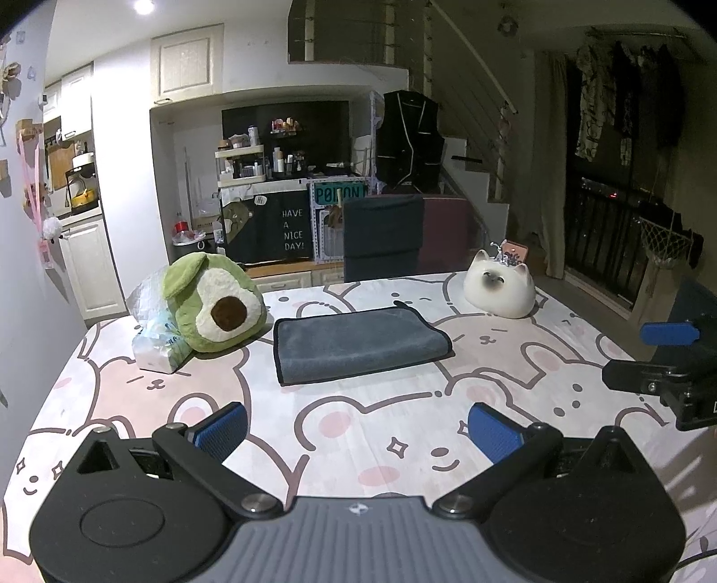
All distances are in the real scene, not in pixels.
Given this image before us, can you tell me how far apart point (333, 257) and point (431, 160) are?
980 millimetres

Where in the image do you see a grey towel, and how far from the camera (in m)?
[359,343], 0.594 m

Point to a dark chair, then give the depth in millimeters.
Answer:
[383, 236], 1443 millimeters

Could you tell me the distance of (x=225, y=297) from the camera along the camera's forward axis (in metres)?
0.57

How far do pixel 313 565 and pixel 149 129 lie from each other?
92.13 inches

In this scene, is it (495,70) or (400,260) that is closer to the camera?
(400,260)

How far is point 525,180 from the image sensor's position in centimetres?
271.2

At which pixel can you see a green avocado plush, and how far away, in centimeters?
(211, 305), 55.6 centimeters

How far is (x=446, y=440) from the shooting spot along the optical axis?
1.382 feet

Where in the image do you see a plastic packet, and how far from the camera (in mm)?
[155,345], 506 mm

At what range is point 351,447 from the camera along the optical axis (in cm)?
41.4

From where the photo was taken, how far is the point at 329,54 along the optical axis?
159.2 cm

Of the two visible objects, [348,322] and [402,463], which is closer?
[402,463]

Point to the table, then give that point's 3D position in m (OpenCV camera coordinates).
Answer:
(381, 431), at (0.033, 0.140, 0.438)

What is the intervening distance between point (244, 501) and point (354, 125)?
8.818 feet

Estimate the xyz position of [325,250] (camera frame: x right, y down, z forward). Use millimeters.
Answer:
(-224, -544, 2310)

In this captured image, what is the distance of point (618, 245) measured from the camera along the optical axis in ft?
6.99

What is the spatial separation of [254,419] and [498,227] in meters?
2.63

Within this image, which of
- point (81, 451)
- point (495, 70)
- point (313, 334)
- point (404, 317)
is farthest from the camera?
point (495, 70)

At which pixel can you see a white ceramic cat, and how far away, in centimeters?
(500,287), 67.5 centimeters

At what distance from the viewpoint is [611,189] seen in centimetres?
203.3

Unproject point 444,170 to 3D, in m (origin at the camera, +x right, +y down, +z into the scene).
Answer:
(0.629, -1.123, 2.156)

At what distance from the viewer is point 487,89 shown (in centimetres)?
191.6
